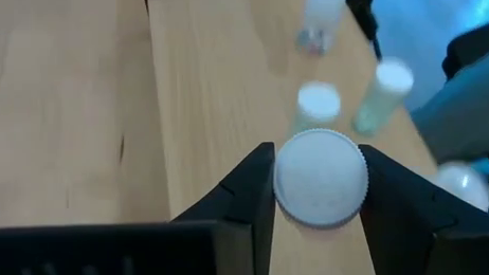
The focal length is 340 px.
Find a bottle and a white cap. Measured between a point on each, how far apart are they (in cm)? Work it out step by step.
Bottle: pixel (388, 88), depth ≈ 22.3 cm
White cap: pixel (321, 180), depth ≈ 9.3 cm
Offset across the image ≈ 6.5 cm
Depth offset = 22.3 − 9.3 = 13.0 cm
Total distance = √(offset across the image² + depth offset²) = √(6.5² + 13.0²) = 14.5 cm
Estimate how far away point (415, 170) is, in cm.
25.8
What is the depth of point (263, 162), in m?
0.092
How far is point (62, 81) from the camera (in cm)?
30.8
